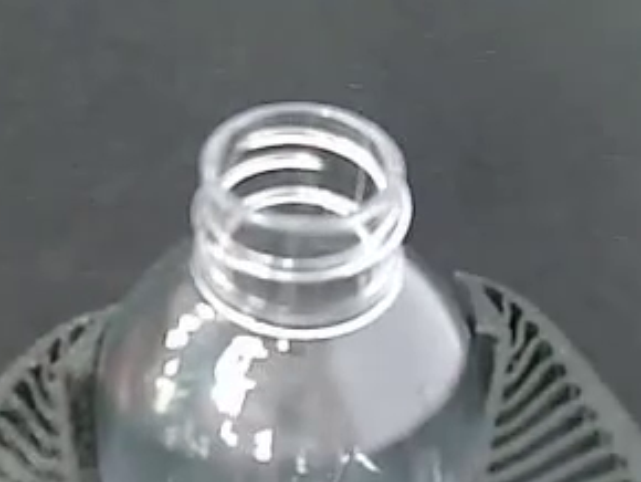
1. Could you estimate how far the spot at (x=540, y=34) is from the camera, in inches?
9.8
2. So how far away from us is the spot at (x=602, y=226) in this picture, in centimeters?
23.4
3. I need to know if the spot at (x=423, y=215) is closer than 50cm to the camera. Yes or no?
Yes.
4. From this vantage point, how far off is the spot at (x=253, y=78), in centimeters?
22.5
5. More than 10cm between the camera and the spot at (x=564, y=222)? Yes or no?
Yes.
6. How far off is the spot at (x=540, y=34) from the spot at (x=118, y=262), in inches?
4.7
